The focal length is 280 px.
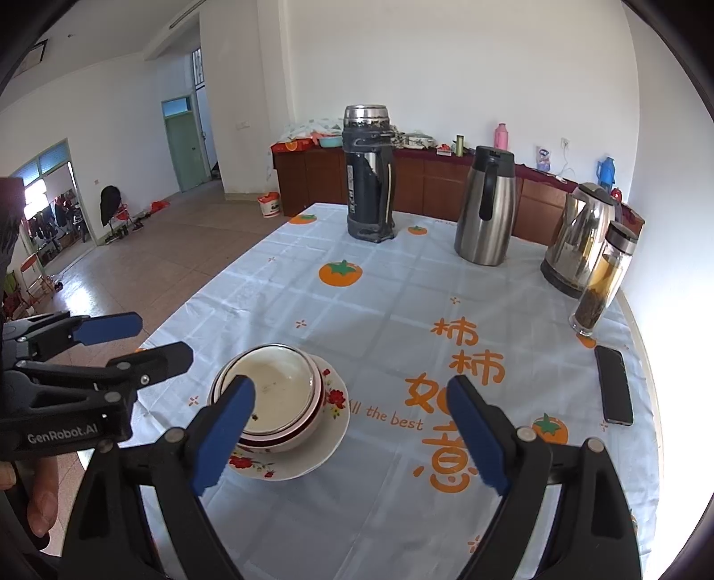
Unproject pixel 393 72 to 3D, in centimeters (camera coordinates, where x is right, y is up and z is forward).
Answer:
(42.0, 219.8, 185.4)

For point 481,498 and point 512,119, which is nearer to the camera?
point 481,498

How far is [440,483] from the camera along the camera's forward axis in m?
0.244

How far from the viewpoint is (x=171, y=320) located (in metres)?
0.483

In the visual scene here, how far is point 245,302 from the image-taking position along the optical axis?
1.667 ft

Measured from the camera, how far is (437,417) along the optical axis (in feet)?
1.018

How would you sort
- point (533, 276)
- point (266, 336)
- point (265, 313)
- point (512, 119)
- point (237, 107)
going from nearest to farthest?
point (266, 336)
point (265, 313)
point (533, 276)
point (512, 119)
point (237, 107)

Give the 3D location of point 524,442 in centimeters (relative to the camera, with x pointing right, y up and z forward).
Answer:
(5.9, -4.7, 7.0)

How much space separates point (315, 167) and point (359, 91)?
3.110 feet

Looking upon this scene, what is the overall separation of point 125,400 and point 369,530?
26.1 cm

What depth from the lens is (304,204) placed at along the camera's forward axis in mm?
2788

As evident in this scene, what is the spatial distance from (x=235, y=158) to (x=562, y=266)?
4053 mm

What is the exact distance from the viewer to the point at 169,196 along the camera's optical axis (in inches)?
186.58

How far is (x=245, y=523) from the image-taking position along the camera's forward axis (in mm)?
215

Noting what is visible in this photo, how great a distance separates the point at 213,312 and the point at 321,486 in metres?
0.383

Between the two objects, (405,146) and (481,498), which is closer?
(481,498)

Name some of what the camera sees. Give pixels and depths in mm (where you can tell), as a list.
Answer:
- plate [313, 455]: 249 mm
- black phone [615, 386]

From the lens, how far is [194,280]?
2131 millimetres
